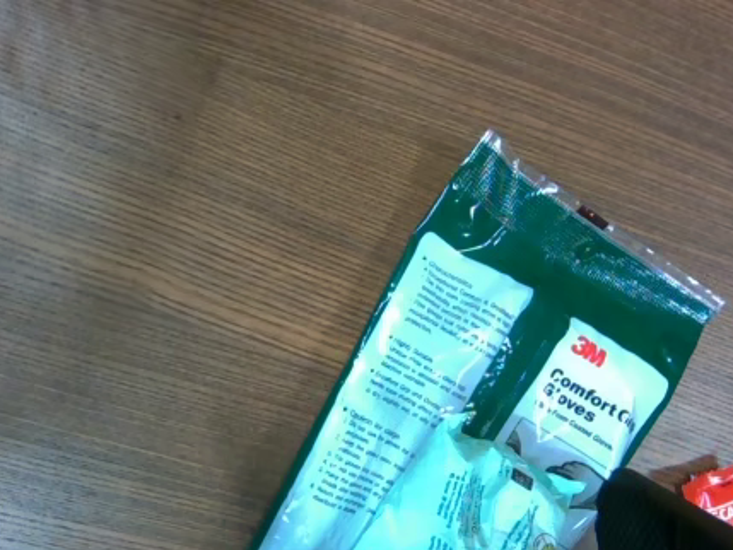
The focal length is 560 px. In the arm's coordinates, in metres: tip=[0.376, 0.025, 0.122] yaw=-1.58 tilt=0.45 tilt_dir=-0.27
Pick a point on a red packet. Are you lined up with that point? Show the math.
Red packet: at (715, 489)
Going straight down, the gripper lands at: (266, 382)
Gap right in the image ≈ 0.210 m
Gap up in the image ≈ -0.054 m
Image right, in the arm's axes = (cos(yaw), sin(yaw)) = (cos(-1.58), sin(-1.58)) = (-0.009, -1.000)
Image up, in the arm's axes = (-sin(yaw), cos(yaw)) = (1.000, -0.009)
Move = gap right · image right + gap up · image up = 0.210 · (-0.009, -1.000) + (-0.054) · (1.000, -0.009) = (-0.056, -0.210) m
New position = tip + move = (0.376, 0.025) + (-0.056, -0.210) = (0.320, -0.185) m
Length of the move = √((-0.056)² + (-0.210)²) = 0.217 m
Lined up (within 0.02 m)? 0.217 ≥ 0.02, so no
